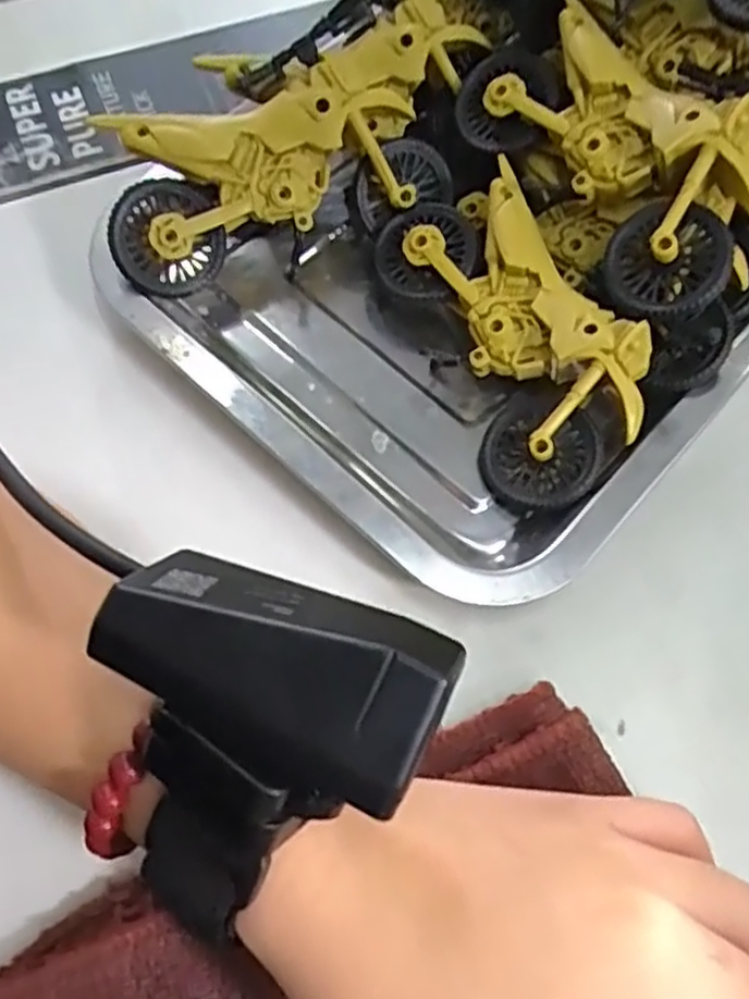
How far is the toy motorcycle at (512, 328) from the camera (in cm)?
26.5
